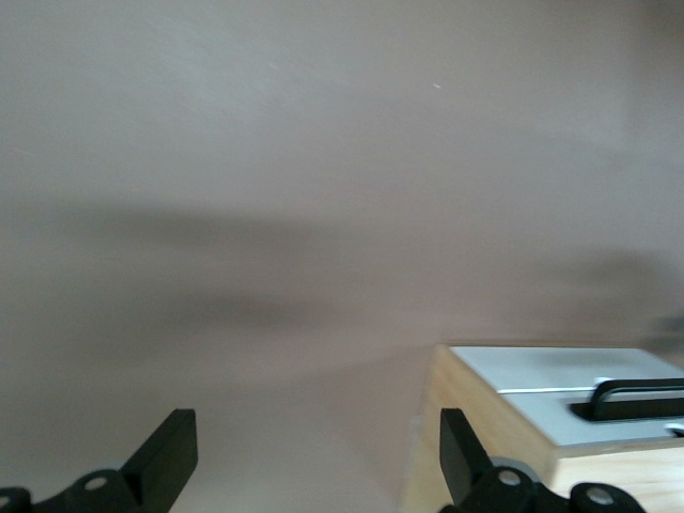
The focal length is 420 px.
> How far to the left or right of where the gripper is pointing is the drawer @ column 556, row 369?
26 centimeters to the right
> What's the along-axis gap between the gripper tips and the drawer @ column 556, row 369?
32 centimeters
